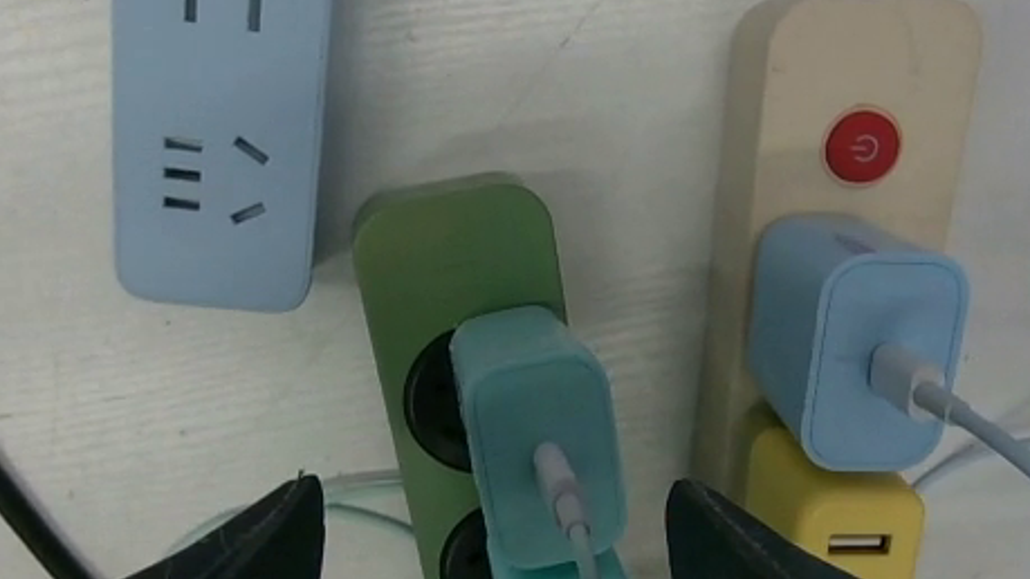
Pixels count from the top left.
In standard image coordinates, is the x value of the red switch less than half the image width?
No.
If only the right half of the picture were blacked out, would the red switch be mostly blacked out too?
Yes.
